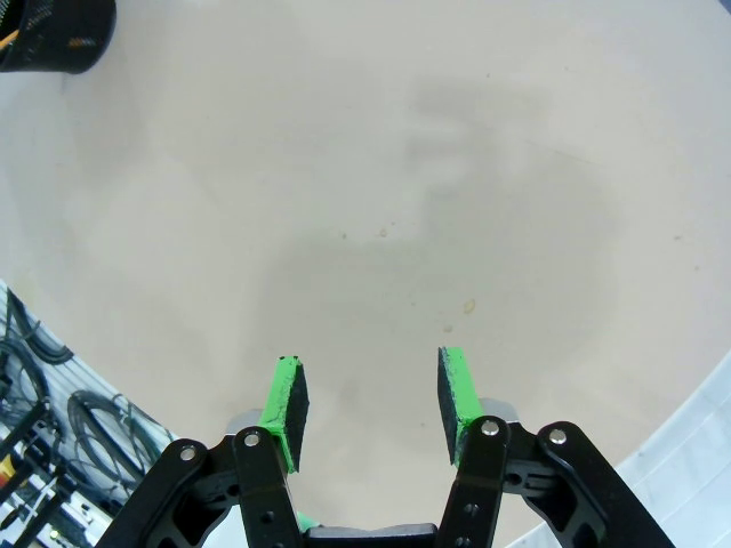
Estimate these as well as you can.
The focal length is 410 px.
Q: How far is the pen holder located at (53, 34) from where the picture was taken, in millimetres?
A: 190mm
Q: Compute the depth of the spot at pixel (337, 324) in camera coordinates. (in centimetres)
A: 30.8cm
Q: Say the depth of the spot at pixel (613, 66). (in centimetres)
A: 21.4cm
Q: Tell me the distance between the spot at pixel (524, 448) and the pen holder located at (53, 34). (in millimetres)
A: 356mm
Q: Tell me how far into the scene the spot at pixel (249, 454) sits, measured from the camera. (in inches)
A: 4.2in
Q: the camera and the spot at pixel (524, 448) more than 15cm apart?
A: no
